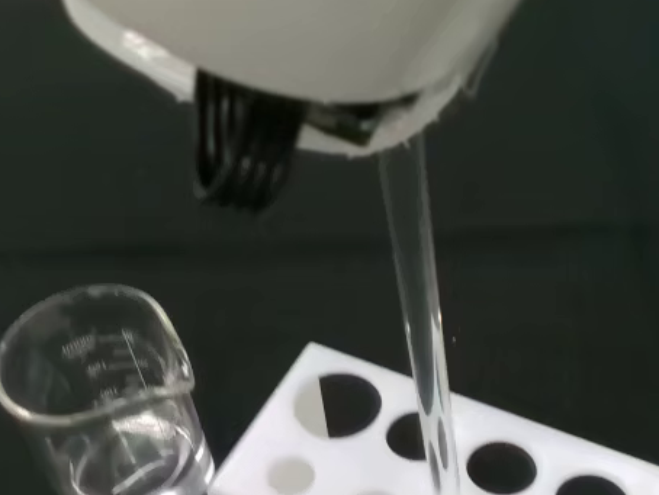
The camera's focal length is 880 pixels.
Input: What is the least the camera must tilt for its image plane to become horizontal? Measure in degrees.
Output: 47
